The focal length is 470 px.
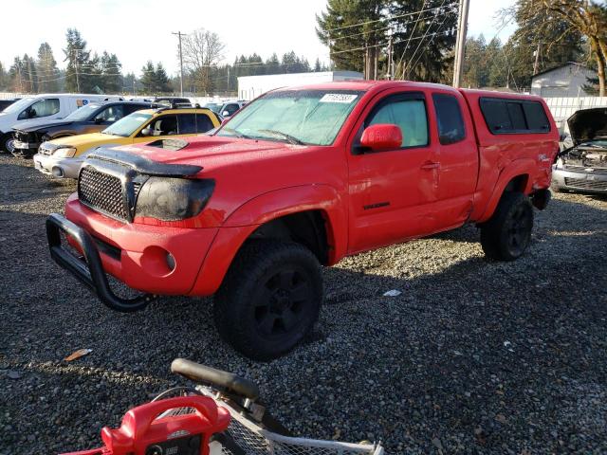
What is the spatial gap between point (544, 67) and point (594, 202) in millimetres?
55237

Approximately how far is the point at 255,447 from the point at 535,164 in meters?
4.85

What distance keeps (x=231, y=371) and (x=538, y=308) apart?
2.84m

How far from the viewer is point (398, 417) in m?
2.69

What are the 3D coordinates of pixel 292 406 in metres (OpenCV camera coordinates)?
(-0.06, 1.06, 2.78)

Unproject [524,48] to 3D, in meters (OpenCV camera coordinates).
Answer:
(14.66, -11.89, 31.05)

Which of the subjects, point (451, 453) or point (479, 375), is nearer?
point (451, 453)

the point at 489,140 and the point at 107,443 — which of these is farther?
the point at 489,140

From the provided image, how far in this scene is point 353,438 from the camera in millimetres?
2535

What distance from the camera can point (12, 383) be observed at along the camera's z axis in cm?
288

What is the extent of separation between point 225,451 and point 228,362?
1327mm

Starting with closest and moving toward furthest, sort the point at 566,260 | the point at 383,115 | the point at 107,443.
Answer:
the point at 107,443 → the point at 383,115 → the point at 566,260

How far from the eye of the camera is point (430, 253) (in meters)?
5.78

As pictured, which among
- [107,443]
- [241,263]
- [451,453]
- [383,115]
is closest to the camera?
[107,443]

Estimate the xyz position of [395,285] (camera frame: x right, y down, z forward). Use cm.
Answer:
(93, 58, 468)

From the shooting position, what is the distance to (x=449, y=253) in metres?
5.80

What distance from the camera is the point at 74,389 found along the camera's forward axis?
2.85 meters

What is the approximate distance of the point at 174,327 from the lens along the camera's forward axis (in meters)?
3.66

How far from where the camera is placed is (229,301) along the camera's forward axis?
2.93m

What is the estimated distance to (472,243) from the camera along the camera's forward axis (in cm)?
631

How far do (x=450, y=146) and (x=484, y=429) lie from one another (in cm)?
253

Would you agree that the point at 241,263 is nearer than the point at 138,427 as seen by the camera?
No

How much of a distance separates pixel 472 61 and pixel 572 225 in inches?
3207
